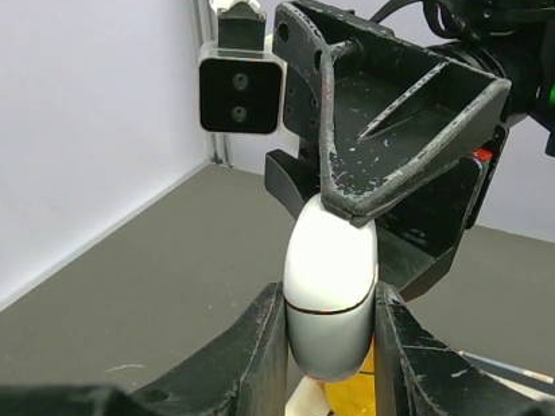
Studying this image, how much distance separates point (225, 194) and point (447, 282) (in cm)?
40.2

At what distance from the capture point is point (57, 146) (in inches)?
28.98

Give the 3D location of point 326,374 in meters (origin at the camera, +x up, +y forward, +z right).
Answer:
(-0.043, 0.133, 0.013)

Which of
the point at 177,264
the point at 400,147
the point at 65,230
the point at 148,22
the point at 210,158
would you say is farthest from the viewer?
the point at 210,158

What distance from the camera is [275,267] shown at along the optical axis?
71.2 cm

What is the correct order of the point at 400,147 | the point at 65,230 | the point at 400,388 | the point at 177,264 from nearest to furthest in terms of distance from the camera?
1. the point at 400,388
2. the point at 400,147
3. the point at 177,264
4. the point at 65,230

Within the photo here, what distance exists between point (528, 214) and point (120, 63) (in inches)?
25.86

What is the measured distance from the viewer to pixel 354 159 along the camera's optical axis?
5.99 inches

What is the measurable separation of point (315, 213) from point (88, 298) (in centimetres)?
60.8

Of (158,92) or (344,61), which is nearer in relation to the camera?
(344,61)

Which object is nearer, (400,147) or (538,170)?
(400,147)

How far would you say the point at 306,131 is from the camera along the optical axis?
243 millimetres

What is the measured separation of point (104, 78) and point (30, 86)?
116 mm

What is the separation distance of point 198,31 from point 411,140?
823 mm

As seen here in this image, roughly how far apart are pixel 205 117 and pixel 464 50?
0.132m

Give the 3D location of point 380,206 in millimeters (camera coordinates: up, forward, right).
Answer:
(0, 140, 28)

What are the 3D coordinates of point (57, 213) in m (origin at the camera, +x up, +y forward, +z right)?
(-0.008, 0.758, -0.303)

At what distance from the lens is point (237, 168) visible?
3.413 feet

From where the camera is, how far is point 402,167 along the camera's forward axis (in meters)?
0.150

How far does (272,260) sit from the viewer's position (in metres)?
0.725

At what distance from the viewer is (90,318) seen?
649 mm

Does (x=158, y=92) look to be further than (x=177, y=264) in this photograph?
Yes

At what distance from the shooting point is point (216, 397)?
0.074m
